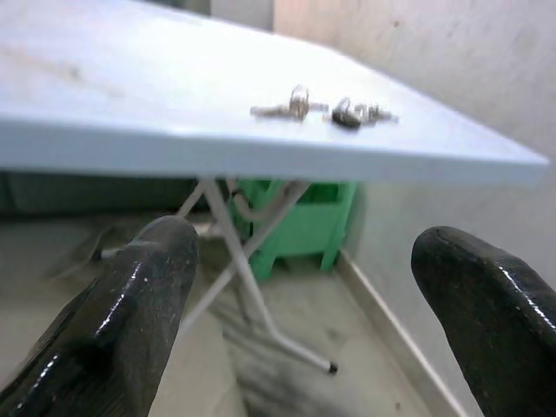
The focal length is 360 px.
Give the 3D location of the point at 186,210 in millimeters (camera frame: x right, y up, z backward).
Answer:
(-275, -11, -1009)

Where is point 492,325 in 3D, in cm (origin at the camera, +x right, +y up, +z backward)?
(4.1, -2.3, -7.0)

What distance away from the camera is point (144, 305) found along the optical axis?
6.7cm

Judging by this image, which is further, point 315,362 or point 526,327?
point 315,362

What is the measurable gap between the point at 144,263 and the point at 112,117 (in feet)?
0.86

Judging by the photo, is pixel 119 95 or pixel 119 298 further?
pixel 119 95

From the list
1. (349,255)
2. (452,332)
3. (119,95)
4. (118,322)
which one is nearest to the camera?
(118,322)

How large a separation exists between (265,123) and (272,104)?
0.252ft

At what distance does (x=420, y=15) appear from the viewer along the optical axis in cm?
98.7

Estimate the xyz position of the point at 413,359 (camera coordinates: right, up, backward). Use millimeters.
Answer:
(371, -433, -1004)

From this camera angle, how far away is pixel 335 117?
44.4cm

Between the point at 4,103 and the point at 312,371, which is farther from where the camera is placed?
the point at 312,371

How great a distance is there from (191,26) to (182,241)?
0.82 meters

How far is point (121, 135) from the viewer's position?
0.28 metres

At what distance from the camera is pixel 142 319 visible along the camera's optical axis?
6.6 cm

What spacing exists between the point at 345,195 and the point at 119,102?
89.2cm

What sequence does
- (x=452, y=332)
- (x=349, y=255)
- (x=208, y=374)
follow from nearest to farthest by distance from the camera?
1. (x=452, y=332)
2. (x=208, y=374)
3. (x=349, y=255)

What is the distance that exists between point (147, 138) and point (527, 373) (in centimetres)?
28.6

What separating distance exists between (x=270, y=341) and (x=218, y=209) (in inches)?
21.61

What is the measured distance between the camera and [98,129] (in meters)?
0.27

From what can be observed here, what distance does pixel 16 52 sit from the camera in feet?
1.20

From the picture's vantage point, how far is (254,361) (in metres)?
0.95

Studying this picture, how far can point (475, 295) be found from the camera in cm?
7.5
